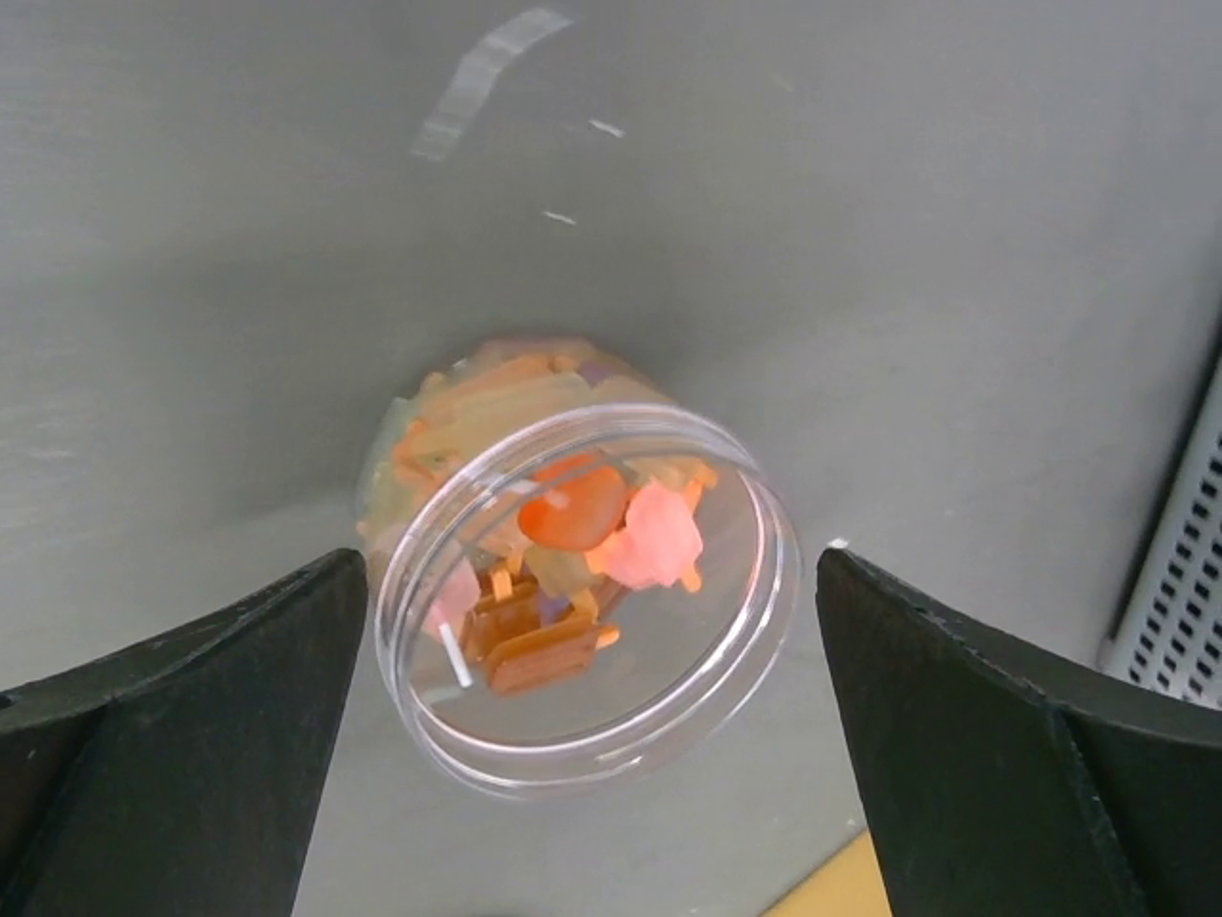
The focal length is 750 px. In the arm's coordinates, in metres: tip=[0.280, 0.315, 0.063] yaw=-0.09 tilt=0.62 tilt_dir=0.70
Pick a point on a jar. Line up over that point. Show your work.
Jar: pixel (583, 554)
Where the gripper would land: (571, 542)
Error right in the image ≈ 0.003 m
Error up in the image ≈ -0.005 m
Image right, in the arm's axes = (cos(yaw), sin(yaw)) = (cos(-0.09), sin(-0.09)) = (0.996, -0.090)
Image up, in the arm's axes = (-sin(yaw), cos(yaw)) = (0.090, 0.996)
Move = error right × image right + error up × image up = 0.003 × (0.996, -0.090) + (-0.005) × (0.090, 0.996) = (0.003, -0.005) m
Goal = tip + move = (0.280, 0.315) + (0.003, -0.005) = (0.283, 0.310) m
Distance to move = √(0.003² + (-0.005)²) = 0.006 m
Lined up to begin with (within 0.02 m)? 0.006 < 0.02, so yes
